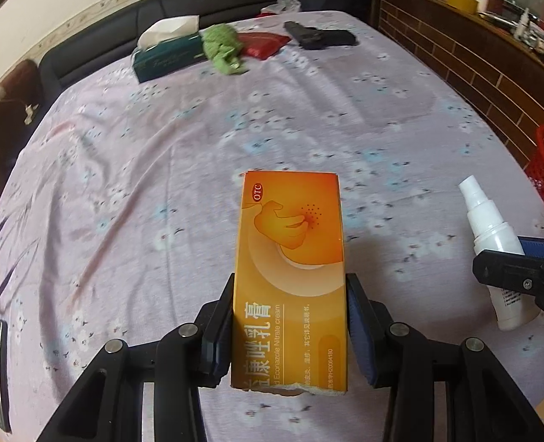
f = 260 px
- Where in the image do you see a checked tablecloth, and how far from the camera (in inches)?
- not in frame
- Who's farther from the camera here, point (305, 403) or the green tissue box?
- the green tissue box
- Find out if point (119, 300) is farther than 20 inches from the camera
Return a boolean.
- false
